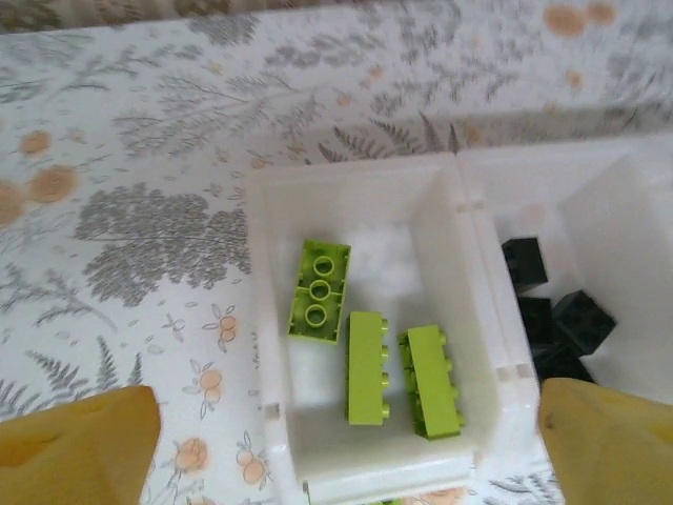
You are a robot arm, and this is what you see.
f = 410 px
How far do I shift left or right to line up with the lime-green lego at (433, 395)? I need it in centimeters. Reply in plain English. Roughly 5.2cm right for the lime-green lego at (433, 395).
So how far away from us is the lime-green lego at (433, 395) in this picture? I need it in centimeters. Reply in plain English. Depth: 23.5cm.
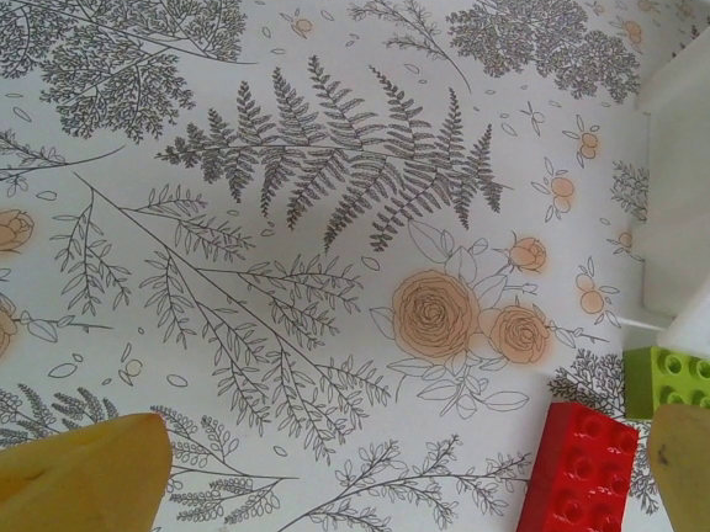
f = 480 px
How far do I shift left or right to line up with the lime-green lego at (661, 377)? I need it in centimeters. Reply in plain English. Roughly 11.2cm right for the lime-green lego at (661, 377).
So how far away from us is the lime-green lego at (661, 377) in this picture? I need it in centimeters. Reply in plain English. Depth: 20.8cm.
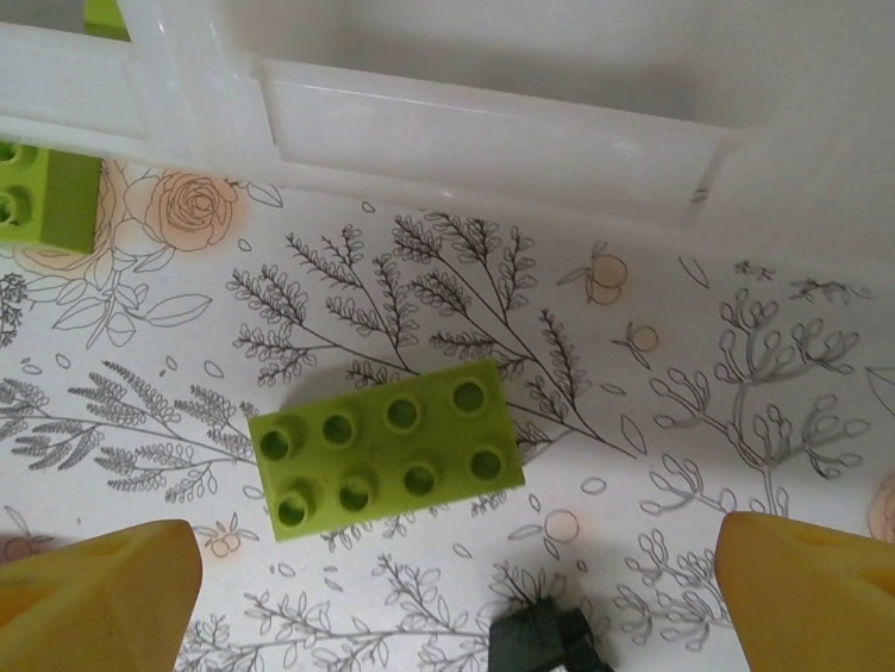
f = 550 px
How far do I shift left or right to line up with the lime-green studded plastic brick at (402, 447)? I need it in centimeters. Reply in plain English. Roughly 1.3cm left for the lime-green studded plastic brick at (402, 447).
So how far away from us is the lime-green studded plastic brick at (402, 447) in this picture? I need it in centimeters. Reply in plain English. Depth: 13.0cm.
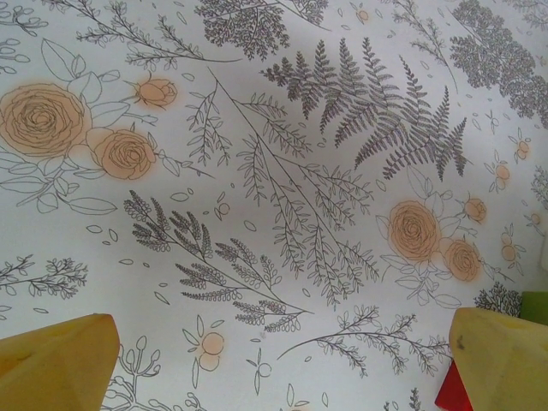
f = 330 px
How far do I shift left or right to line up with the red lego at (451, 398)? I need it in centimeters. Reply in plain English. Roughly 9.6cm right for the red lego at (451, 398).
So how far away from us is the red lego at (451, 398) in this picture? I need it in centimeters. Reply in plain English. Depth: 18.5cm.
